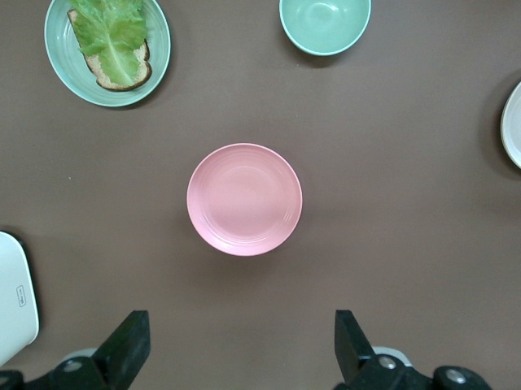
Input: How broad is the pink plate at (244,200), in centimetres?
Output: 19.8cm, roughly.
